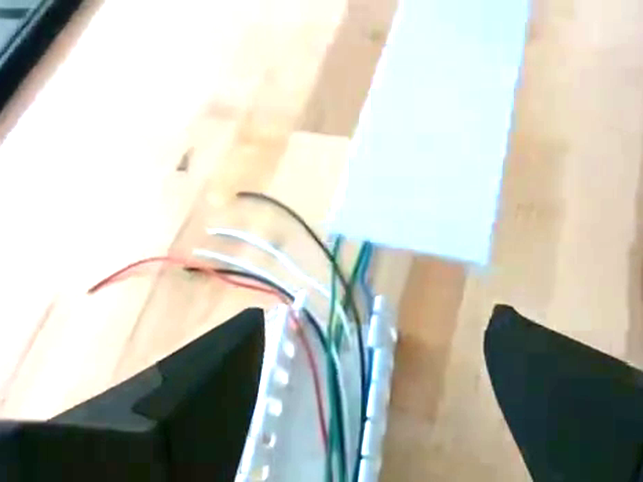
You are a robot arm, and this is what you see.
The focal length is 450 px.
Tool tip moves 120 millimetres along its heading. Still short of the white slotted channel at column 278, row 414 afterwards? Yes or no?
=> No.
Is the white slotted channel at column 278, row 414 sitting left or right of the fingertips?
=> Left.
